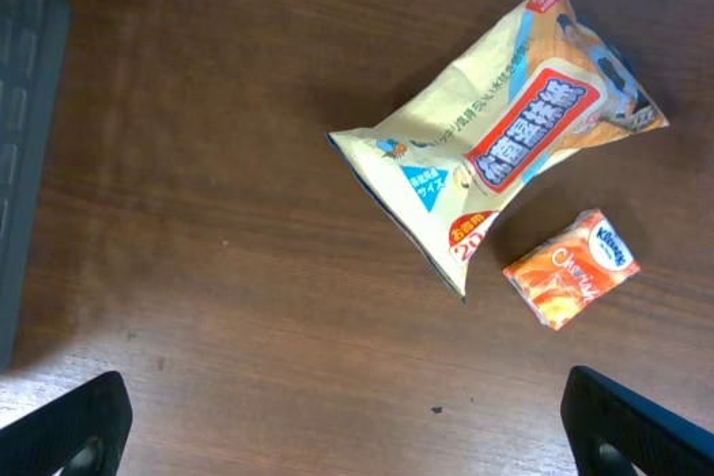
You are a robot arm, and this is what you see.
(1) In the picture, is moving to the yellow snack bag located at (x=536, y=98) from the centre a move towards or away from the left edge? Return JSON.
Solution: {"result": "away from"}
(2) If the two vertical halves of the frame changed places, would the part of the yellow snack bag located at (x=536, y=98) be found to the left of the centre line? Return JSON.
Solution: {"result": "yes"}
